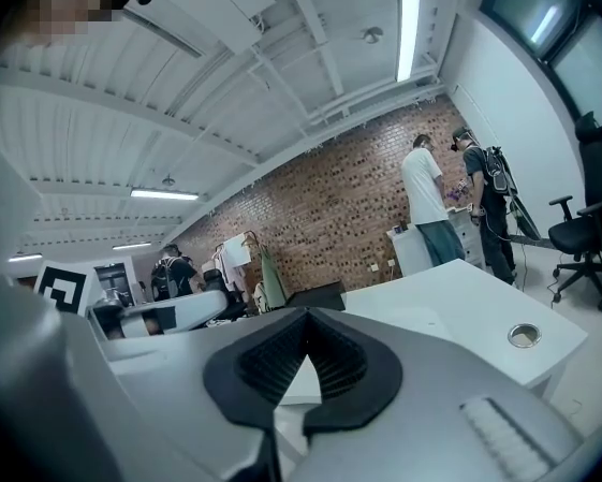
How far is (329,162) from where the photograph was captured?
218.9 centimetres

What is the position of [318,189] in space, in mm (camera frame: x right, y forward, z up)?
(251, 2311, 763)

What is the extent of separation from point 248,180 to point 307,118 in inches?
60.95

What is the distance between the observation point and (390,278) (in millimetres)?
2034

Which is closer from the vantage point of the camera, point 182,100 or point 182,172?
point 182,100

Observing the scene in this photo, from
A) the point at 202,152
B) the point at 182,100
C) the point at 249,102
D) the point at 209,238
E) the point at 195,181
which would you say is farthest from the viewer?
the point at 209,238

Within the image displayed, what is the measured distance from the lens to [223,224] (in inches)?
125.64

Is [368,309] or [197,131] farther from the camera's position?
[197,131]

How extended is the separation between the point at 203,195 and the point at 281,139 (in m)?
2.22

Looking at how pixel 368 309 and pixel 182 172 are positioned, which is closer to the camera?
pixel 368 309

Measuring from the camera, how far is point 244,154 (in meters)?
2.38

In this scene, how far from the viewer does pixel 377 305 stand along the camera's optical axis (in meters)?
0.50

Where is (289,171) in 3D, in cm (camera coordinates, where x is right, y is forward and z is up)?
(-19.8, 247.1, 112.4)

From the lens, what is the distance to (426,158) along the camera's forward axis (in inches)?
42.67

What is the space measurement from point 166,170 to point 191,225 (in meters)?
1.90

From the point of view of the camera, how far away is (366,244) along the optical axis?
211.8 centimetres

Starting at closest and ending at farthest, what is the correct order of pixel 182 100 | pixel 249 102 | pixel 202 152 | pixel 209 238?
pixel 182 100 → pixel 249 102 → pixel 202 152 → pixel 209 238

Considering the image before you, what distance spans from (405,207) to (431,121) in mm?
1343

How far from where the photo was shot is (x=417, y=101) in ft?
4.98

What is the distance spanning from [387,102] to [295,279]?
3069 millimetres

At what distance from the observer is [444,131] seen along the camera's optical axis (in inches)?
57.36

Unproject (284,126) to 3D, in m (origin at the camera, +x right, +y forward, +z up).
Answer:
(-0.264, 2.135, 1.748)

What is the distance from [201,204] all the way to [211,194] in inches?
17.41
